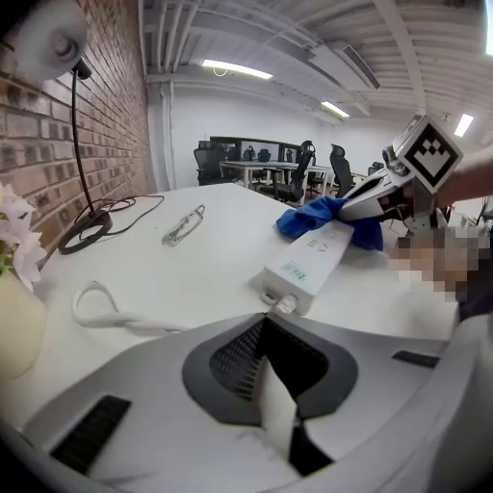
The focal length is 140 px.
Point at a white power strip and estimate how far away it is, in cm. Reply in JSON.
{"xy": [301, 270], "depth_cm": 12.8}
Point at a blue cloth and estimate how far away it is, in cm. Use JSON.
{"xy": [312, 216], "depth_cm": 20.6}
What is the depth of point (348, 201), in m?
0.211
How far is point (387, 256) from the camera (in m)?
0.206
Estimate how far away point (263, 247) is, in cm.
21.4
